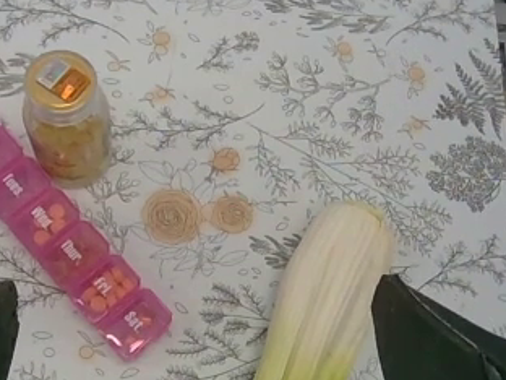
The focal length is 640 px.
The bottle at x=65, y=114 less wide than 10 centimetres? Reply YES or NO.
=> YES
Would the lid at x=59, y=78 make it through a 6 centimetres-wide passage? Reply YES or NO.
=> YES
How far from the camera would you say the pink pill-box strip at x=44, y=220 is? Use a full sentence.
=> The camera sees the pink pill-box strip at x=44, y=220 at a depth of 39.0 centimetres.
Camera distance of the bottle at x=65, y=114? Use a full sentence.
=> From the look of it, the bottle at x=65, y=114 is 34.0 centimetres from the camera.
